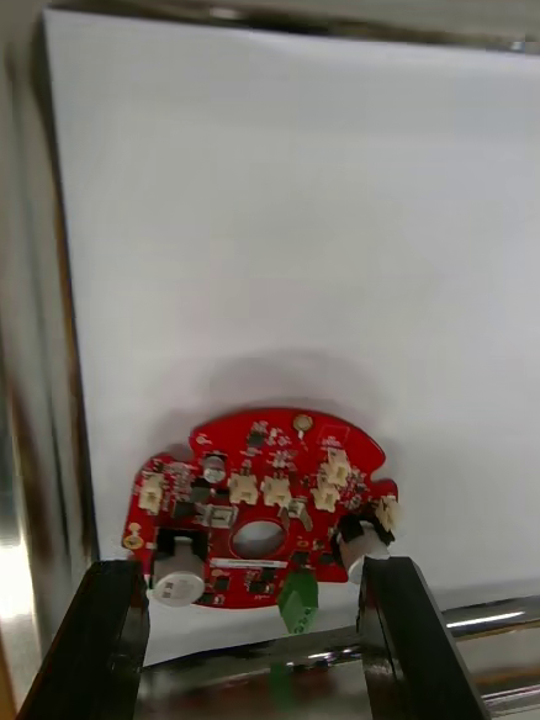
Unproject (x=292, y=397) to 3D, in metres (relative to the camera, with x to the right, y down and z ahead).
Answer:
(0.008, 0.012, 0.163)

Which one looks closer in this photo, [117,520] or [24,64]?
[24,64]

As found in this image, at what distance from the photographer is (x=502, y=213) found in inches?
6.29

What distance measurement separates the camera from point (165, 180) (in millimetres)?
132

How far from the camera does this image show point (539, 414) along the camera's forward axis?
189 millimetres

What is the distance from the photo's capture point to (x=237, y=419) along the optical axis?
144 millimetres

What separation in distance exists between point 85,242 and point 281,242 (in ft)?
0.18

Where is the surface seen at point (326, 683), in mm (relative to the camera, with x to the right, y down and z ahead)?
(21, 122, 185)

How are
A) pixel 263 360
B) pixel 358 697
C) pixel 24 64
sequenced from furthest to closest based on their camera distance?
pixel 358 697
pixel 263 360
pixel 24 64

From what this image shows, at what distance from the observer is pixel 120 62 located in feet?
0.40

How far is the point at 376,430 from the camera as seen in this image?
0.573ft

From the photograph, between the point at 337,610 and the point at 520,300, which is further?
the point at 337,610

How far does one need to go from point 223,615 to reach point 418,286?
0.462 ft

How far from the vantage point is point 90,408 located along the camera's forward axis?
0.15 metres

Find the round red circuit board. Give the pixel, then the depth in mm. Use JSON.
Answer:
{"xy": [258, 511], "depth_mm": 161}

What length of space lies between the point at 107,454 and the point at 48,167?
8.6cm

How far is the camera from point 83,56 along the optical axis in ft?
0.39

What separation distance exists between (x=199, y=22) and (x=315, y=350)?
0.10 meters
